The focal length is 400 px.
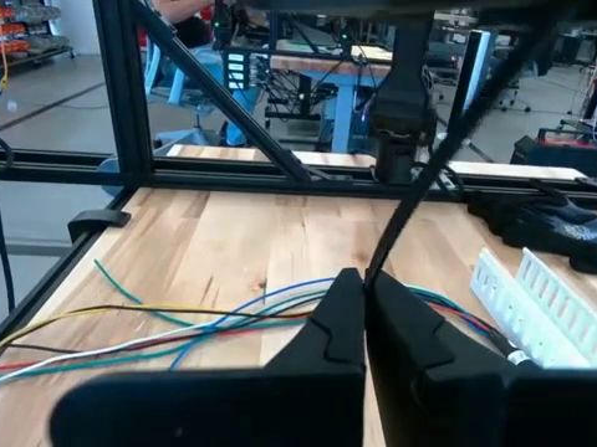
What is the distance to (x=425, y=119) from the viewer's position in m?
0.52

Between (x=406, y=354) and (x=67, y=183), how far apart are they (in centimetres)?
59.4

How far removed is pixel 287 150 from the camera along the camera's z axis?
557mm

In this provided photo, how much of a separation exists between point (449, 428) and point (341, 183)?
536 millimetres

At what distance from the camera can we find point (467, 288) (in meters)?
0.40

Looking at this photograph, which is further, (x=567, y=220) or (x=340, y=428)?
(x=567, y=220)

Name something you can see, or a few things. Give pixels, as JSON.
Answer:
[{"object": "ziptie", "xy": [454, 137]}, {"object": "cables", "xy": [180, 325]}, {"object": "strip", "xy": [370, 276]}]

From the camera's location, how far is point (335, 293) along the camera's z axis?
0.09 metres

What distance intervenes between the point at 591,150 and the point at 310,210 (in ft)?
8.25

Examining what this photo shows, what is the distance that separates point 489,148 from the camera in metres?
3.34

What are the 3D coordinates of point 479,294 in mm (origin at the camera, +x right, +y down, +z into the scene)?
(179, 71, 387)

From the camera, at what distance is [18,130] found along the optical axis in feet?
9.53

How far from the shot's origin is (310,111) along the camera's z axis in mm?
3165

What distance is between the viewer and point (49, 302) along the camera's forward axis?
35.5 centimetres

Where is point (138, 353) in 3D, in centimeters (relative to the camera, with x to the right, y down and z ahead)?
(-12.0, 9.8, 31.1)

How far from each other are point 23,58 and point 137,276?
15.481 feet

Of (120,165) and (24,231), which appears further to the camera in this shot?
(24,231)

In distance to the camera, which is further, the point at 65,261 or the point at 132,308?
the point at 65,261
